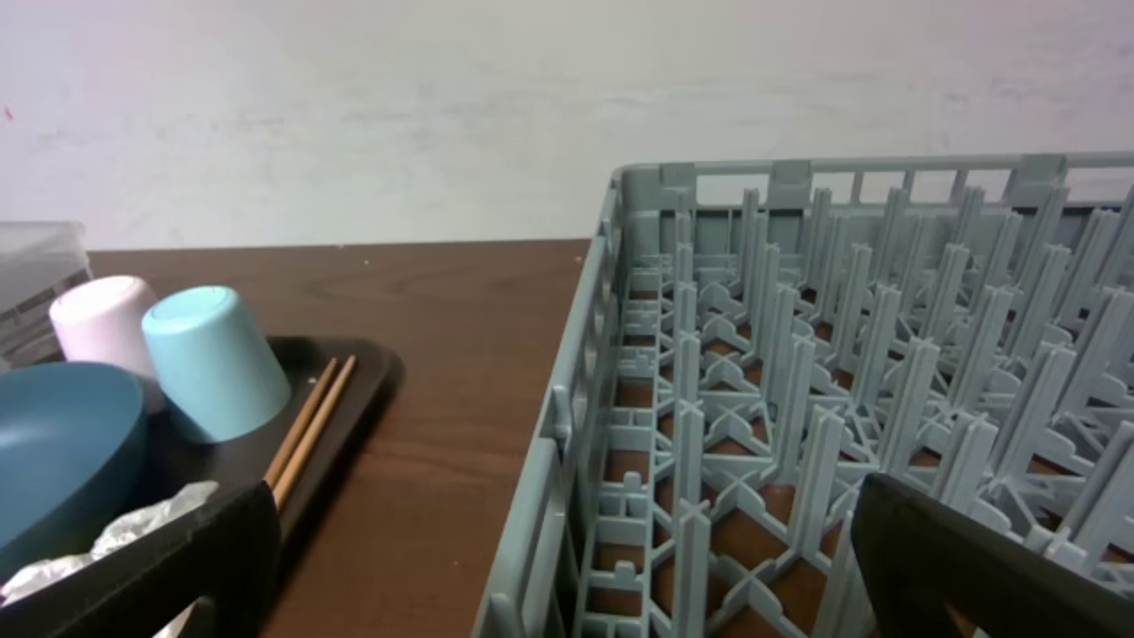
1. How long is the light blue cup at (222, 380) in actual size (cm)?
Roughly 9.7 centimeters.
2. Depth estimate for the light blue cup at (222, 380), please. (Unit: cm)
35.7 centimeters or so.
